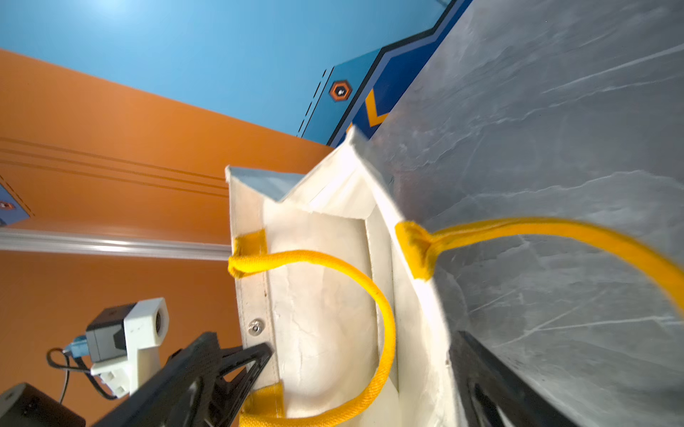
What depth would a depth sensor at the camera report for the spot at (297, 14) (cm)? 37.7
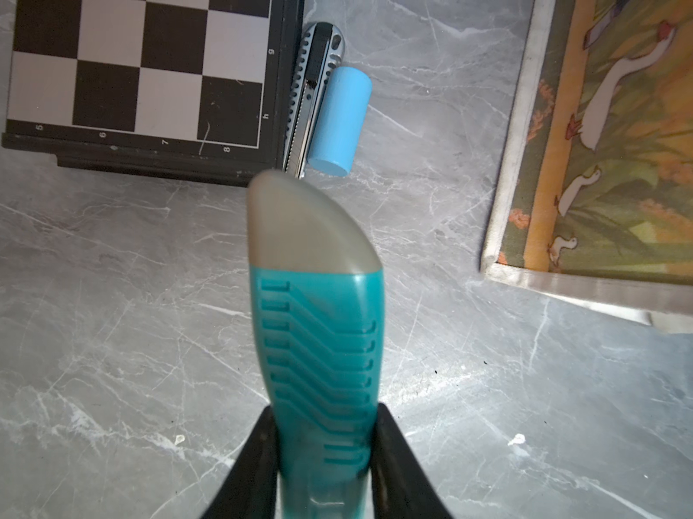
What depth would a depth sensor at the camera report for the spot at (558, 351) (cm)? 23.1
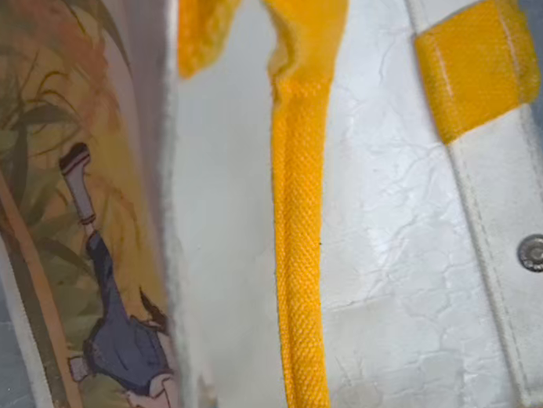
What depth would a depth sensor at the camera report for the spot at (498, 386) (cm)? 20.9
